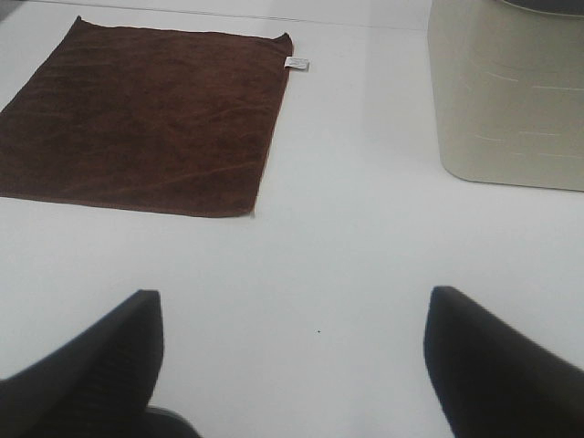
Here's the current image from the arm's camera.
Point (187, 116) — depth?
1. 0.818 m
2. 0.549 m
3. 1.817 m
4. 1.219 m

2. 0.549 m

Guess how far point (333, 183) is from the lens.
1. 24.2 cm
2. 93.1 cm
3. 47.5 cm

3. 47.5 cm

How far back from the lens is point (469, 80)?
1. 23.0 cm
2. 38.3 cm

2. 38.3 cm

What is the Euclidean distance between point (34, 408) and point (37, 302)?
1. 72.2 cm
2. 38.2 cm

2. 38.2 cm

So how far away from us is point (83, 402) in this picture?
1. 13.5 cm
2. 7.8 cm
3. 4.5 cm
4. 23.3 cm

2. 7.8 cm

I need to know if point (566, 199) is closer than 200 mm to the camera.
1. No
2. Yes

1. No

